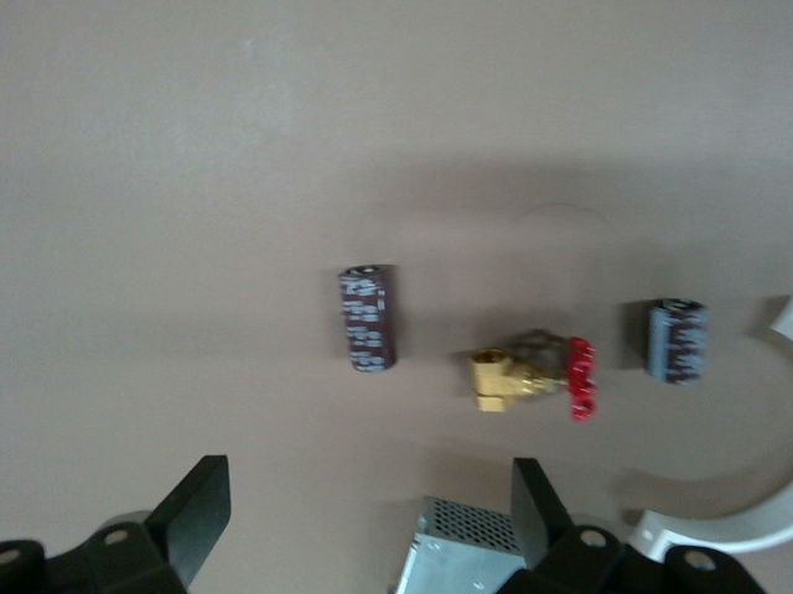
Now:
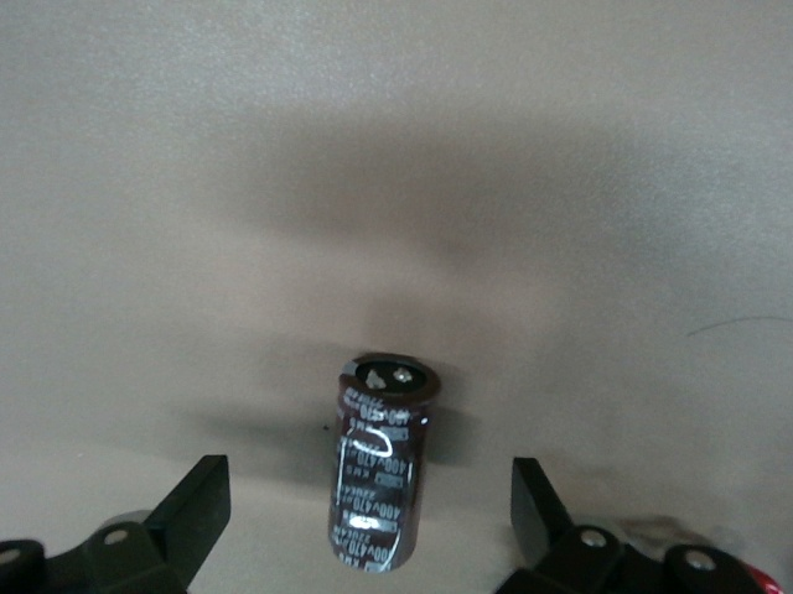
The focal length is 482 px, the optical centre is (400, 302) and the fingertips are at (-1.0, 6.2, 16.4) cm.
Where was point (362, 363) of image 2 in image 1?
[348, 269]
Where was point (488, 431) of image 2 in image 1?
[423, 297]
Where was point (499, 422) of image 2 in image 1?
[427, 291]
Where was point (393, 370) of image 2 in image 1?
[363, 269]
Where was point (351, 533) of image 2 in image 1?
[360, 354]
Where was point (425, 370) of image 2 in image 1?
[379, 267]
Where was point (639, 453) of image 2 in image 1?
[508, 294]
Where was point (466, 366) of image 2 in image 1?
[401, 263]
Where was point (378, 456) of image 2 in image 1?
[361, 306]
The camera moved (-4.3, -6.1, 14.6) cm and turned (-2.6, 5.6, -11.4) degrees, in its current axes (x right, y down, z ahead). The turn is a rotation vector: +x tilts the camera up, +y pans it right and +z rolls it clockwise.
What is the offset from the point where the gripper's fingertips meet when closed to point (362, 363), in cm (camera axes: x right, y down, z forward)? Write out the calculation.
Match in image 1: (348, 269)
Lens distortion: small
With the camera's turn undone = (348, 269) rotated by (2.6, -5.6, 11.4) degrees = (310, 232)
Shift in y = 232 - 363 = -131 px
Pixels from centre = 232 - 302 = -70 px
Depth = (focal length × move down - pixels from centre × move ahead) / shift = (482 × (-6.1) - (-70) × 14.6) / (-131) = (-2940.2 - (-1022)) / (-131) = -1918.2 / (-131) = 14.6 cm
Right of the camera = (x - centre x) × depth / focal length = (362 - 400) × 14.6 / 482 = -1.2 cm
Down from the camera = (y - centre y) × depth / focal length = (363 - 302) × 14.6 / 482 = 1.8 cm
From the fingertips = (right, down, depth) - fingertips = (-1.2, 1.8, 14.6) - (-1.0, 6.2, 16.4) = (-0.2, -4.4, -1.8) cm
Between the fingers? no
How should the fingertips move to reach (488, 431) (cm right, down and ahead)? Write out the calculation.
Match in image 1: (423, 297)
Lens distortion: small
With the camera's turn undone = (423, 297) rotated by (2.6, -5.6, 11.4) degrees = (379, 275)
Shift in y = 275 - 431 = -156 px
Pixels from centre = 275 - 302 = -27 px
Depth = (focal length × move down - pixels from centre × move ahead) / shift = (482 × (-6.1) - (-27) × 14.6) / (-156) = (-2940.2 - (-394.2)) / (-156) = -2546 / (-156) = 16.3 cm
Right of the camera = (x - centre x) × depth / focal length = (488 - 400) × 16.3 / 482 = 3.0 cm
Down from the camera = (y - centre y) × depth / focal length = (431 - 302) × 16.3 / 482 = 4.4 cm
From the fingertips = (right, down, depth) - fingertips = (3.0, 4.4, 16.3) - (-1.0, 6.2, 16.4) = (4.0, -1.8, -0.1) cm
Between the fingers? maybe
